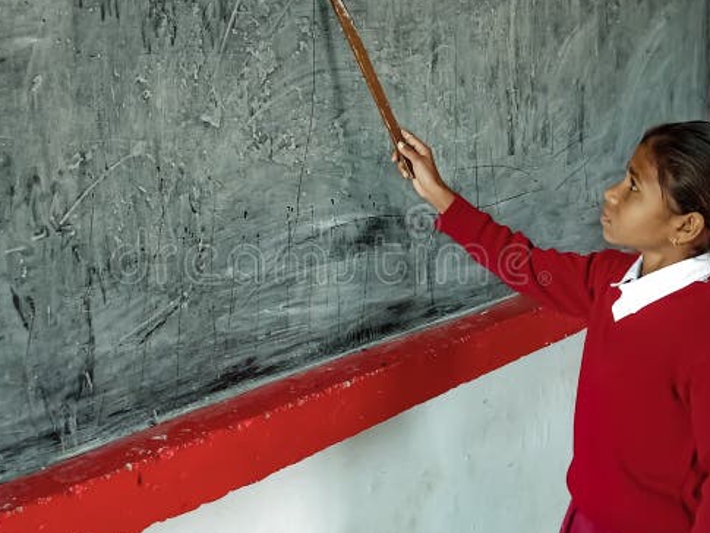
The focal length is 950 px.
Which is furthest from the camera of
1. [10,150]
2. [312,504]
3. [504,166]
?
[504,166]

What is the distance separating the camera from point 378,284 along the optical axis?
192 cm

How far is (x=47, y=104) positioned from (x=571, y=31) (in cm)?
153

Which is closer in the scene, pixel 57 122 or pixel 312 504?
pixel 57 122

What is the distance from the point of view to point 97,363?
1.38 m

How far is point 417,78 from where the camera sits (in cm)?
192

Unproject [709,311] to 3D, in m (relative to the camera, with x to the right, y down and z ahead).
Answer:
(0.53, 0.07, 1.43)

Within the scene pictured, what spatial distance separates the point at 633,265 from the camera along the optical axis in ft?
5.27

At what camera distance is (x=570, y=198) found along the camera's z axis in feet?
8.17

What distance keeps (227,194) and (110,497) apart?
508 mm

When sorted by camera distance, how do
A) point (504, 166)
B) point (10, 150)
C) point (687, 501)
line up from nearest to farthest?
point (10, 150) < point (687, 501) < point (504, 166)

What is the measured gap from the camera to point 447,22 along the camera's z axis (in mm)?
1977

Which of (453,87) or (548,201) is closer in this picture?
(453,87)

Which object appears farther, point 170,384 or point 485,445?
point 485,445

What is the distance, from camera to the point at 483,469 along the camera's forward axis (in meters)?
2.32

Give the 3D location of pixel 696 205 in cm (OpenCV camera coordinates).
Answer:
(52, -9, 146)

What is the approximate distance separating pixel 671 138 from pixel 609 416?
446mm

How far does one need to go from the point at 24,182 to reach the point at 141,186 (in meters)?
0.19

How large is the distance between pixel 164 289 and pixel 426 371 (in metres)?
0.66

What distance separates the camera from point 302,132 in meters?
1.67

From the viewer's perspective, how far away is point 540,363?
8.17 feet

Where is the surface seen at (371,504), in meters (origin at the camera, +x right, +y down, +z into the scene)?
(0.03, 0.49, 1.97)

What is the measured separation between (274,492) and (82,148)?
0.76 meters
